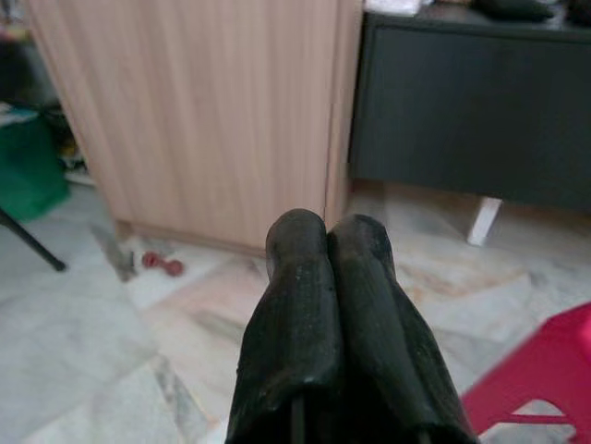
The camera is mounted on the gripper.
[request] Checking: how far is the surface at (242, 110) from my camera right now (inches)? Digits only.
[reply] 26.8
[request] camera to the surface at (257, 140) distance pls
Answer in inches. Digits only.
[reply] 28.1
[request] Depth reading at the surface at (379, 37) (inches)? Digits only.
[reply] 27.5
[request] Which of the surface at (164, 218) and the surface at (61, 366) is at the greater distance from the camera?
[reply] surface at (164, 218)
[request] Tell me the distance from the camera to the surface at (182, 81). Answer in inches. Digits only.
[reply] 26.6
